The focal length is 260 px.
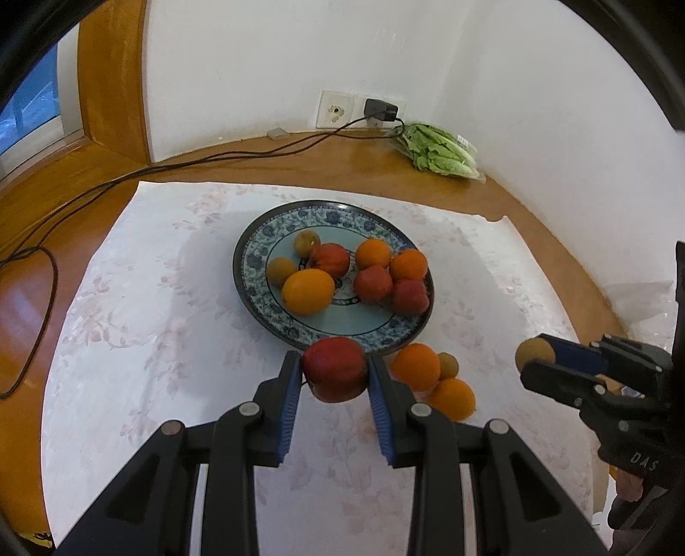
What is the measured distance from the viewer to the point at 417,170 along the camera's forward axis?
45.6 cm

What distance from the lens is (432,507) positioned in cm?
4.2

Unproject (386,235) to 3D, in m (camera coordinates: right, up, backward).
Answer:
(0.057, 0.061, -0.269)

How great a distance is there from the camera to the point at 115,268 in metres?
0.187

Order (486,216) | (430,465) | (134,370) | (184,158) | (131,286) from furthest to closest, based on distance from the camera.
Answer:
(486,216)
(184,158)
(131,286)
(134,370)
(430,465)

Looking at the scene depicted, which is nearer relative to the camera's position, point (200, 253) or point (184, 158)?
point (200, 253)

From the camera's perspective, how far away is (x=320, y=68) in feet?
1.191

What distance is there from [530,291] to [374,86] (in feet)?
1.725

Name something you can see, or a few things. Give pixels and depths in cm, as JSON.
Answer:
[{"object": "wooden table", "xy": [360, 158], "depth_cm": 42.6}, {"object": "blue patterned plate", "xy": [257, 244], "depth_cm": 22.5}, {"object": "charger", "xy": [381, 109], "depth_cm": 45.3}, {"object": "white floral cloth", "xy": [141, 300], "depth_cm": 17.7}, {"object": "red apple", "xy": [335, 368], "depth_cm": 10.9}]

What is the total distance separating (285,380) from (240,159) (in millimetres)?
376

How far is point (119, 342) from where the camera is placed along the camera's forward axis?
15.1cm

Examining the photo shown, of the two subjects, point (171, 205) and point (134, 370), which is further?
point (171, 205)

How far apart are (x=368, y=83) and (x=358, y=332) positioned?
55.1cm

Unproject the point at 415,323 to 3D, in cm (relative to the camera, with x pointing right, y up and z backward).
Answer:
(6.7, -2.5, -20.5)

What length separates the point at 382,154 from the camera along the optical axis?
464 millimetres

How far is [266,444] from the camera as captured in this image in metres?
0.068

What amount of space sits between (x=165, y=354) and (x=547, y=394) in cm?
24.1

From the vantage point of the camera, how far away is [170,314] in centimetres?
17.7
